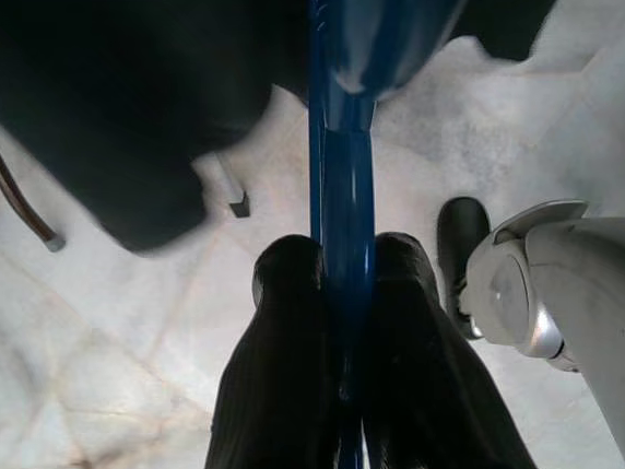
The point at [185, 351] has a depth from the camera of 67 centimetres.
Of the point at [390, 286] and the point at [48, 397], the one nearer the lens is the point at [390, 286].
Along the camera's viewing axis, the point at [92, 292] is 68 centimetres out.
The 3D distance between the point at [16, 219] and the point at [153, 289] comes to 25 centimetres.
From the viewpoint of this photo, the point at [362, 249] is 7 centimetres away.
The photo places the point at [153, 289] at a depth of 66 centimetres.
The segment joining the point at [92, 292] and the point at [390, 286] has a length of 71 centimetres.
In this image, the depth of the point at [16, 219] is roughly 68 centimetres.
